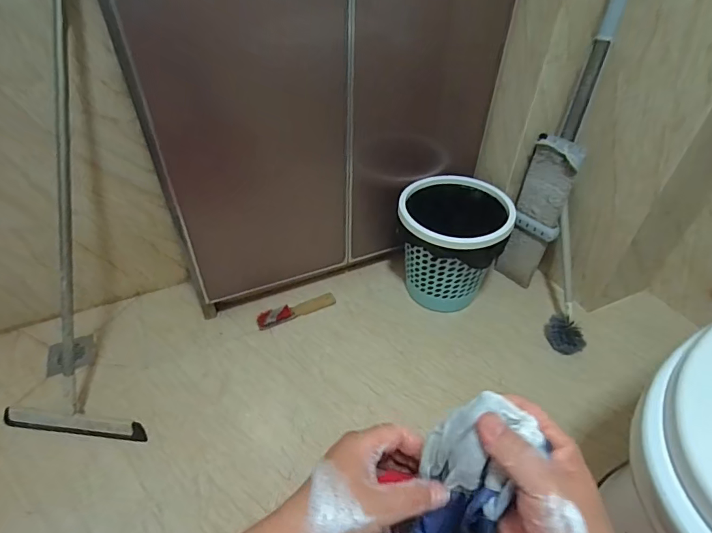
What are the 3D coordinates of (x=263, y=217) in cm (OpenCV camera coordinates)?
(-23.1, -12.3, 105.6)

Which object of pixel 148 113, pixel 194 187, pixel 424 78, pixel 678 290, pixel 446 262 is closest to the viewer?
pixel 148 113

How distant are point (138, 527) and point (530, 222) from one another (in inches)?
41.62

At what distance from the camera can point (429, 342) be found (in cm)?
104.0

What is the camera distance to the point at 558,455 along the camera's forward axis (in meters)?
0.291

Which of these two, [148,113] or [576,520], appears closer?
[576,520]

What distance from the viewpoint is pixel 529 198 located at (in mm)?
1041

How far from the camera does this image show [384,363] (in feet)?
3.274

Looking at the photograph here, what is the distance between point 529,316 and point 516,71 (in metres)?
0.590

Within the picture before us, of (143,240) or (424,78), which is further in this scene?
(424,78)

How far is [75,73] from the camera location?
79.3 centimetres

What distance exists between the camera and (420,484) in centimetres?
31.6

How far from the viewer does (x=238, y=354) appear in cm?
101.2

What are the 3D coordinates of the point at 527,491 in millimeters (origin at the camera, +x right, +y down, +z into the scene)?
(110, 144, 272)

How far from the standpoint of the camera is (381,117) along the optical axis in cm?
179.6

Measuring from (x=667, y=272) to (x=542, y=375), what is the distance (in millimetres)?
473

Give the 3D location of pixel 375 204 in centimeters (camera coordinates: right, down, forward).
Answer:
(5.3, -16.7, 113.5)

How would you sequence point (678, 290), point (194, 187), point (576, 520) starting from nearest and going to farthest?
point (576, 520) < point (194, 187) < point (678, 290)

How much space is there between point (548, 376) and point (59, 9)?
3.784 feet

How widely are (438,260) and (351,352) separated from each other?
0.301 metres

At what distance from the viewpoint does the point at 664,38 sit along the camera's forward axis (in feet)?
2.526

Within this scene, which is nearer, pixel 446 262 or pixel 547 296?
pixel 446 262

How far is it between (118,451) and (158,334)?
29.5 cm
